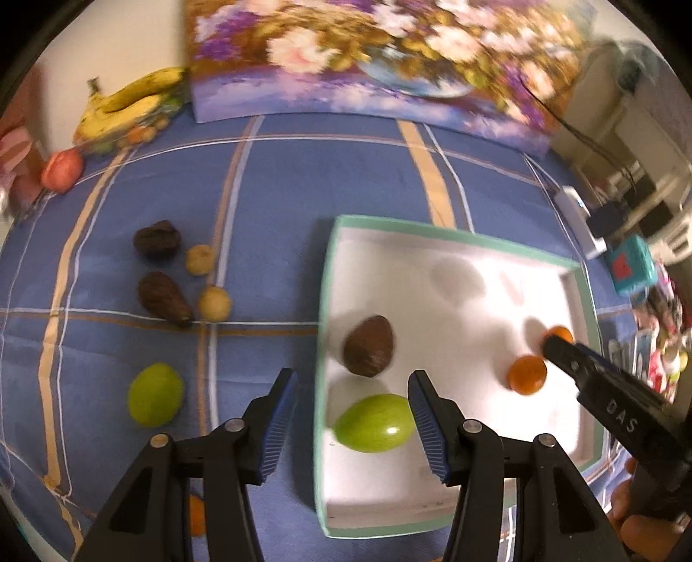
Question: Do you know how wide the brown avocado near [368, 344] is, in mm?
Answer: It measures about 41 mm.

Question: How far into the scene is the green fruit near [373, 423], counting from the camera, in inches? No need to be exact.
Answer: I'd say 6 in.

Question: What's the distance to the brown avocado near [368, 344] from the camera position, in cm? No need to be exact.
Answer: It's 17 cm away.

